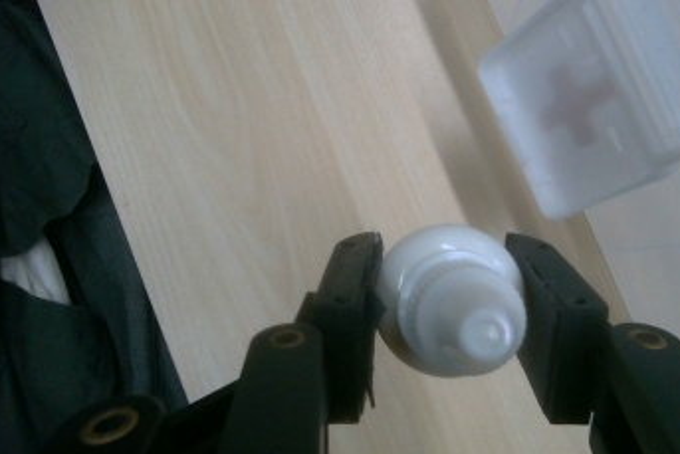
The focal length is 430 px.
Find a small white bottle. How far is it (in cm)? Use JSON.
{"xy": [449, 282], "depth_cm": 7.9}
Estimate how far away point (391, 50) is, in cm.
21.8
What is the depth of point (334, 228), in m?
0.211
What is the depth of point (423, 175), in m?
0.214
